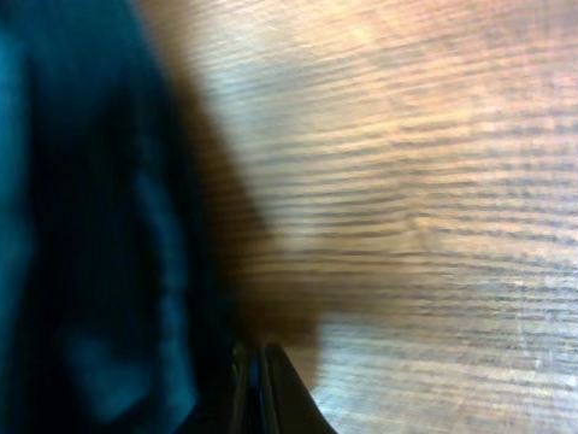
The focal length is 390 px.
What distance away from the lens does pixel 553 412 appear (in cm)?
9.4

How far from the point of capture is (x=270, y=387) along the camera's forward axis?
2.70 inches

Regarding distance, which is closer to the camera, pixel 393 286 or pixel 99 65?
pixel 393 286

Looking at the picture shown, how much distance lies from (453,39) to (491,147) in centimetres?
2.5

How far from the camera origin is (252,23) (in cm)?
10.1

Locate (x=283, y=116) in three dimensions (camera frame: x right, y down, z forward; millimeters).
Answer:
(-2, -26, 103)

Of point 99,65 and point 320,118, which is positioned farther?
point 99,65

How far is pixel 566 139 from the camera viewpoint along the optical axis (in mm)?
83

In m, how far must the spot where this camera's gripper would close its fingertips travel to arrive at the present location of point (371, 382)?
0.034

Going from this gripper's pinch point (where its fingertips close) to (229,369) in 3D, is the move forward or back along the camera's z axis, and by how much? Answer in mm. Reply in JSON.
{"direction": "back", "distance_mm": 20}

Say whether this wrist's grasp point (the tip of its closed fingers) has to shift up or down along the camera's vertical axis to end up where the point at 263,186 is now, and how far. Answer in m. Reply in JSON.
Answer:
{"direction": "up", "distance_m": 0.043}

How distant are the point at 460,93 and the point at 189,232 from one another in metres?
0.081

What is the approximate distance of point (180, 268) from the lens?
0.119 metres

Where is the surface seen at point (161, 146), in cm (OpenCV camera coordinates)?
(-3.9, -2.2, 11.7)

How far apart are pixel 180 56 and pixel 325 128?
48 millimetres

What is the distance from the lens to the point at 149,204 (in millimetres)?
121

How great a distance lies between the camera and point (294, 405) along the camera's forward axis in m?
0.063

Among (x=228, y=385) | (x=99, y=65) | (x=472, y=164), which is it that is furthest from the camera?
(x=99, y=65)

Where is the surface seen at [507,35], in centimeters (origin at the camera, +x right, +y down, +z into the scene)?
(4.5, -3.8, 8.3)

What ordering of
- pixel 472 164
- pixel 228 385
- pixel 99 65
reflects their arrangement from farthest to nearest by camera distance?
pixel 99 65
pixel 472 164
pixel 228 385

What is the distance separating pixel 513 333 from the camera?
0.093 meters

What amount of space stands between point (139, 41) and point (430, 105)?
8.6 cm

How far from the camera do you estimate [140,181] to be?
4.80 inches

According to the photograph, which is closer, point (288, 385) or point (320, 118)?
point (288, 385)

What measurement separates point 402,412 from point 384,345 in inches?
0.76

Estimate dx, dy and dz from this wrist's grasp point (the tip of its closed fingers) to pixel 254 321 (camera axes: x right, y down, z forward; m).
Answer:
(-0.003, -0.003, 0.022)

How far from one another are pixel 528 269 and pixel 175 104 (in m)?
0.100
